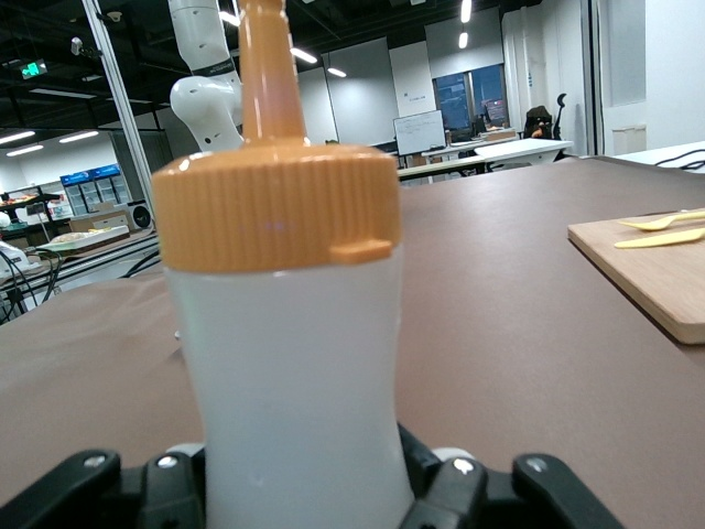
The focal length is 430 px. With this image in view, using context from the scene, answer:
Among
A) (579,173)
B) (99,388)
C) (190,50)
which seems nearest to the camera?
(99,388)

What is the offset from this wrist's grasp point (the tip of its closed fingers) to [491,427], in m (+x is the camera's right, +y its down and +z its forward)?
(0.091, 0.035, 0.086)

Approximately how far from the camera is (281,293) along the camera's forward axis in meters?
0.082

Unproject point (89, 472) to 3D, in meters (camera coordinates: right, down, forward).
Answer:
(-0.059, 0.046, 0.094)

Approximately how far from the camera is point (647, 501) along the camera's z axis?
0.608 ft

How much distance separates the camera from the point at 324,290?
8.3cm

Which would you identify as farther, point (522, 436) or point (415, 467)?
point (522, 436)

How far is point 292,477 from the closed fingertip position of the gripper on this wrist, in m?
0.079

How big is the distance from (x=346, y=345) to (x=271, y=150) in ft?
0.136

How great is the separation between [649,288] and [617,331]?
5.7cm

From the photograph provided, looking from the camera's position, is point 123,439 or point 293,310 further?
point 123,439

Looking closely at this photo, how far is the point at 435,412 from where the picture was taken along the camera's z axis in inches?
10.77

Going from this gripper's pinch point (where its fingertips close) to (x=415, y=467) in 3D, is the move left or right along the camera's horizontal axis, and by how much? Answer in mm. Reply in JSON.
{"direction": "right", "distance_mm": 27}

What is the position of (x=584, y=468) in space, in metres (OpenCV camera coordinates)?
(0.113, 0.100, 0.208)

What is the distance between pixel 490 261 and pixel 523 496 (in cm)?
48.1

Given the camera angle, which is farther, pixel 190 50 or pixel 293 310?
pixel 190 50

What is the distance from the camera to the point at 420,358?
0.344 metres

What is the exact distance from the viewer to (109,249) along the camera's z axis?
1700 mm

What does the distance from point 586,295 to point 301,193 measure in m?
0.395

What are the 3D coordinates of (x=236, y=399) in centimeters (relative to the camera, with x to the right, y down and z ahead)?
(-2.4, 2.7, 8.6)

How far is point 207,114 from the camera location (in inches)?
37.56

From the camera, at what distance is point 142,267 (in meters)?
0.977

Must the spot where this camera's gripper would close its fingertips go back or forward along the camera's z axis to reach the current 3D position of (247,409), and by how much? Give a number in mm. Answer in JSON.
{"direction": "back", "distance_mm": 78}

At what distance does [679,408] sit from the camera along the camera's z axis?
23.6 centimetres

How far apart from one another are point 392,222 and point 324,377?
0.116 ft

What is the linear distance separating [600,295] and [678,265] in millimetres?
73

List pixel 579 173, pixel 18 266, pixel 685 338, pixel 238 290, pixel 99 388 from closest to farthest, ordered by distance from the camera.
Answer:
pixel 238 290 → pixel 685 338 → pixel 99 388 → pixel 579 173 → pixel 18 266
